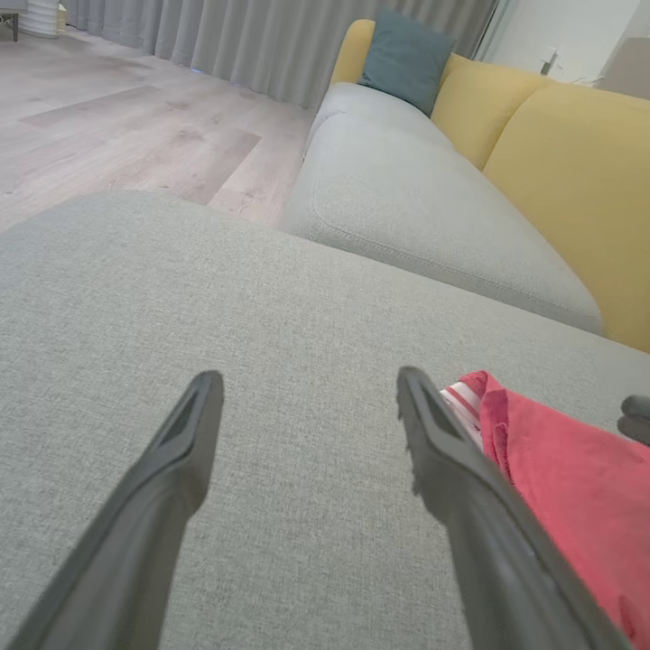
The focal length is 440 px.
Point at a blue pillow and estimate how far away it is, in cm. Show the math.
Position in the image: (410, 51)
Endpoints: (369, 49), (441, 73)
Size in pixels = sqrt((441 - 369)^2 + (73 - 49)^2) = 76 px
Real size ≈ 42.9 cm
Distance = focal length * real size / size in pixels = 440 * 42.9 / 76 = 248.4 cm
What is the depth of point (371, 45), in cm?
244.8
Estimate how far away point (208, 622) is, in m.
0.179
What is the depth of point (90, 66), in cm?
244.2
